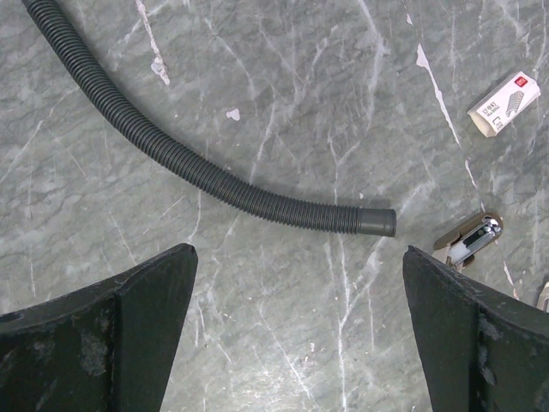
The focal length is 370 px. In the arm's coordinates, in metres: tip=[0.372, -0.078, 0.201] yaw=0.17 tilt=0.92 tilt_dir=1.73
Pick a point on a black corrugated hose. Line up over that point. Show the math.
Black corrugated hose: at (330, 218)
Going straight down, the gripper lands at: (303, 235)
Error right in the picture ≈ 0.023 m
Error up in the picture ≈ 0.015 m
Picture right, in the arm's axes = (cos(yaw), sin(yaw)) = (cos(0.17), sin(0.17)) = (0.986, 0.169)
Picture up, in the arm's axes = (-sin(yaw), cos(yaw)) = (-0.169, 0.986)
Move = error right × picture right + error up × picture up = 0.023 × (0.986, 0.169) + 0.015 × (-0.169, 0.986) = (0.020, 0.019) m
Goal = tip + move = (0.372, -0.078) + (0.020, 0.019) = (0.392, -0.059) m
Length of the move = √(0.020² + 0.019²) = 0.028 m
Lined up to begin with (within 0.02 m)? 0.028 ≥ 0.02, so no
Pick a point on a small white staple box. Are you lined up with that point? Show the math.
Small white staple box: at (517, 92)
Going straight down, the gripper lands at: (303, 235)
Error right in the picture ≈ 0.183 m
Error up in the picture ≈ 0.126 m
Picture right, in the arm's axes = (cos(yaw), sin(yaw)) = (cos(0.17), sin(0.17)) = (0.986, 0.169)
Picture up, in the arm's axes = (-sin(yaw), cos(yaw)) = (-0.169, 0.986)
Move = error right × picture right + error up × picture up = 0.183 × (0.986, 0.169) + 0.126 × (-0.169, 0.986) = (0.159, 0.155) m
Goal = tip + move = (0.372, -0.078) + (0.159, 0.155) = (0.531, 0.077) m
Length of the move = √(0.159² + 0.155²) = 0.222 m
Lined up (within 0.02 m)? 0.222 ≥ 0.02, so no
